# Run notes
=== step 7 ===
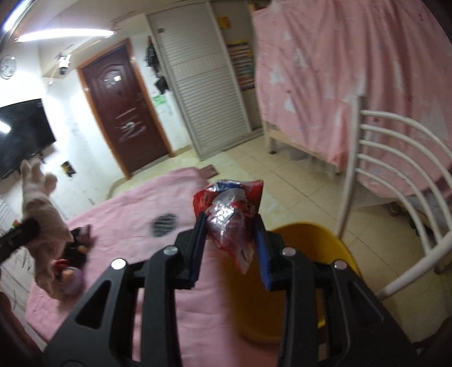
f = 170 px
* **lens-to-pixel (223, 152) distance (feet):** 7
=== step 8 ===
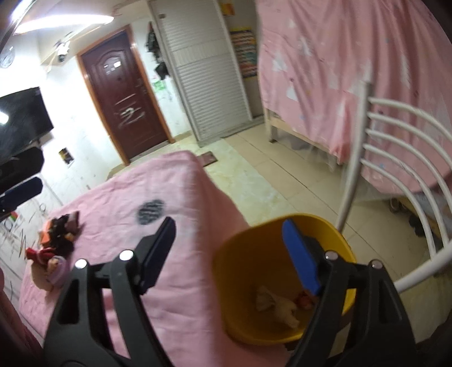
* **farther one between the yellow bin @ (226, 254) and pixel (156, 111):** pixel (156, 111)
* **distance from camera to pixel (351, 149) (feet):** 3
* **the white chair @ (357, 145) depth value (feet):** 1
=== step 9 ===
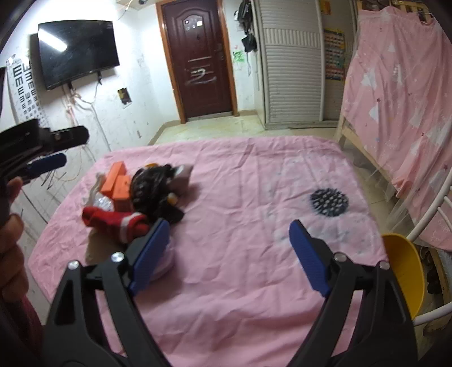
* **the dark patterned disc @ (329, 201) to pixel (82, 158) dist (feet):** 5
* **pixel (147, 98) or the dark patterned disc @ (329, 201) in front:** dark patterned disc @ (329, 201)
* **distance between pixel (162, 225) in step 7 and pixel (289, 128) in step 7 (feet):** 4
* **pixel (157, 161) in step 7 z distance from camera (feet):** 9
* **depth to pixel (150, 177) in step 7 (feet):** 7
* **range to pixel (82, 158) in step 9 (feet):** 3
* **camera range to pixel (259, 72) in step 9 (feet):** 5
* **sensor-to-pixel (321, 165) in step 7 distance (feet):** 4
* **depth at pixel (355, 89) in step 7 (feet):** 2
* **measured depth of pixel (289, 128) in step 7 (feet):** 4
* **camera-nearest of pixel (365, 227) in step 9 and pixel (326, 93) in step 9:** pixel (365, 227) in step 9
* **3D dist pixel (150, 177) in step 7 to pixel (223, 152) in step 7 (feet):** 4
